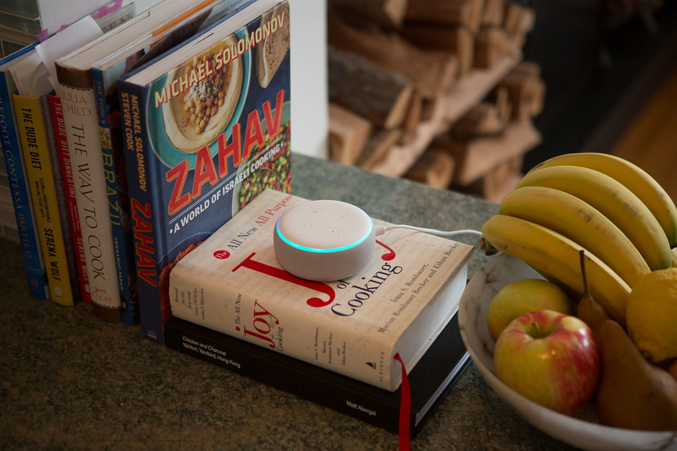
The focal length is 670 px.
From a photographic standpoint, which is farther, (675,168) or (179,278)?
(675,168)

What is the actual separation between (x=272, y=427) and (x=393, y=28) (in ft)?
4.43

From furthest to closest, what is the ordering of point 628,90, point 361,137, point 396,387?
1. point 628,90
2. point 361,137
3. point 396,387

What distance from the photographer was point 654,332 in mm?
531

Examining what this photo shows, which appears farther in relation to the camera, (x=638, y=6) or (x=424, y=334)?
(x=638, y=6)

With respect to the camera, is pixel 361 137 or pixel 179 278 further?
pixel 361 137

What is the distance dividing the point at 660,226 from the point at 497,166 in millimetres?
1585

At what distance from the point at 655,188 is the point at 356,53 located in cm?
112

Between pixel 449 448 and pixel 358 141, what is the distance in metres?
0.99

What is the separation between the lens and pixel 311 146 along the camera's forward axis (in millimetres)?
1216

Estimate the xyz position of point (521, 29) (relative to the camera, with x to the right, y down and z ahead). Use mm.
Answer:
(559, -601, 2055)

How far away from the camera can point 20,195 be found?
2.32 feet

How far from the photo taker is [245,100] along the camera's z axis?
728 millimetres

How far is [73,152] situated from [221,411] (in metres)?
0.29

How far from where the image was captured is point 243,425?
0.61 meters

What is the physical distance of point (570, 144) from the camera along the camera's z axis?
2.57 metres

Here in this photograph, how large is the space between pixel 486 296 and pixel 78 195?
16.4 inches

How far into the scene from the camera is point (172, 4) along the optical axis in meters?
0.72

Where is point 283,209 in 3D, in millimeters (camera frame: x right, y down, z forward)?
(-63, -18, 771)

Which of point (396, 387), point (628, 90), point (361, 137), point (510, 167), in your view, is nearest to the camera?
point (396, 387)

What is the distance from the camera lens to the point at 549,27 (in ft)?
7.59

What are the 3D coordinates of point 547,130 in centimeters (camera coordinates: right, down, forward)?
(77, -35, 248)

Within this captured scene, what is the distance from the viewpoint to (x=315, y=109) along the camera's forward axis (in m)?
1.20
